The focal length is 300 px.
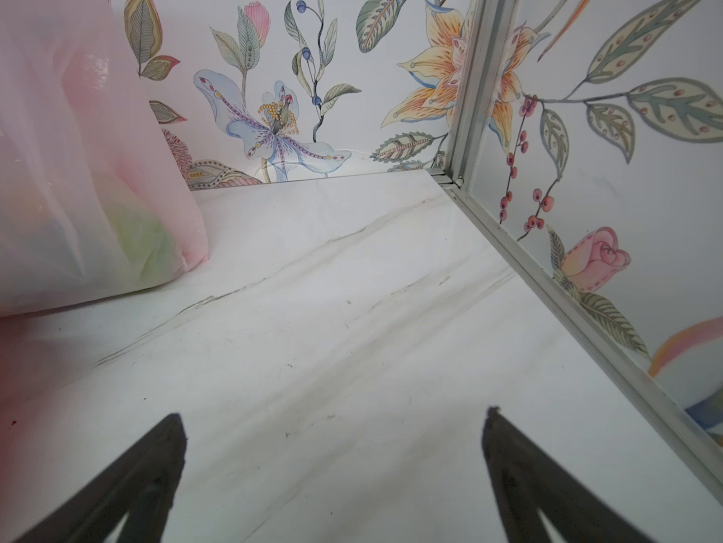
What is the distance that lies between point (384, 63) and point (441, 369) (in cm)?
39.3

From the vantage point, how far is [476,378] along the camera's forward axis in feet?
0.729

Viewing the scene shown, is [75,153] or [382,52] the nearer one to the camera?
[75,153]

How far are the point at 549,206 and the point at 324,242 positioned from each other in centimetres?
25.9

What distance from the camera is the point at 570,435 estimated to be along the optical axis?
7.84 inches

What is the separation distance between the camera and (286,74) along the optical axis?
0.406 metres

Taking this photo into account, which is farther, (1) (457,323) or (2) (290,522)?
(1) (457,323)

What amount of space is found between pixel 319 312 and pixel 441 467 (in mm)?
132

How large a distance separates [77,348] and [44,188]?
12.0 centimetres

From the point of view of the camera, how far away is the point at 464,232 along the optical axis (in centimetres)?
35.0

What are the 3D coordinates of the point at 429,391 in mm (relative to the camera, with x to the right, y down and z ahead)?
(44, 75, 214)

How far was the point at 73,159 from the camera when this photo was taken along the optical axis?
0.561ft

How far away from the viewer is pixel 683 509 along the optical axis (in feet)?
0.582

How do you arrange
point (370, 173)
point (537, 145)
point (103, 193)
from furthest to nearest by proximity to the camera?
point (370, 173), point (537, 145), point (103, 193)

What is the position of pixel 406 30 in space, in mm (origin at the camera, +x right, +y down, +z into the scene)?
(59, -303, 402)

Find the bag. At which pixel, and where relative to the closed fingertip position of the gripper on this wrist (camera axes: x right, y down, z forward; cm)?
(26, 164), offset (-19.1, -10.6, 6.4)

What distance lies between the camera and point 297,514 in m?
0.160

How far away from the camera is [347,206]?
38.7 centimetres
